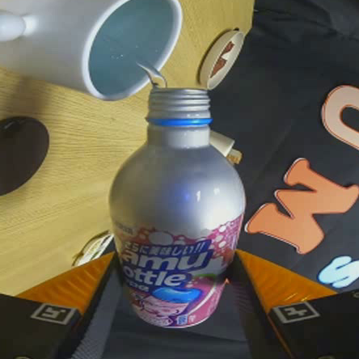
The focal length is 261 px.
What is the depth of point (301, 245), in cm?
67.4
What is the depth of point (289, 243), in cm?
68.3
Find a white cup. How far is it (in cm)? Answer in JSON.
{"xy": [81, 34], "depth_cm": 8.3}
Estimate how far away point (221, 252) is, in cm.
11.1
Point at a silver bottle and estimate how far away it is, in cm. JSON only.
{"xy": [178, 216], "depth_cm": 9.9}
